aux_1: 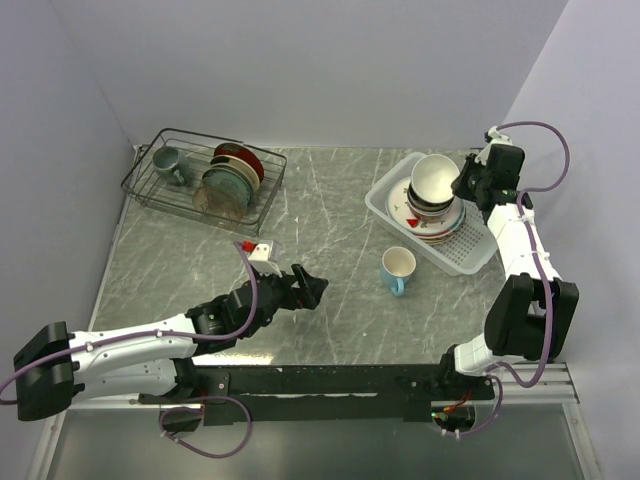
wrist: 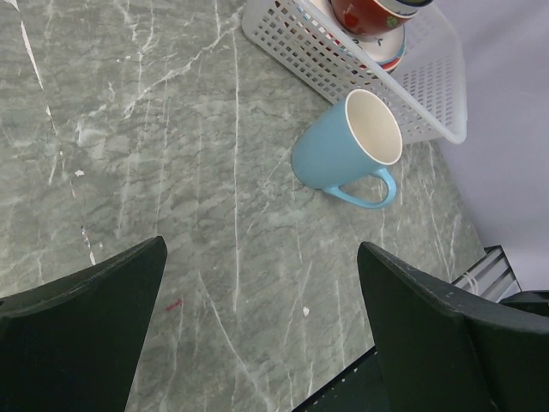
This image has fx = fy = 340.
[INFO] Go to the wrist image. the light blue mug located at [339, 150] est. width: 9.5 centimeters
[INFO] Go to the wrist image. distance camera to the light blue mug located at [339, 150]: 32.5 centimeters
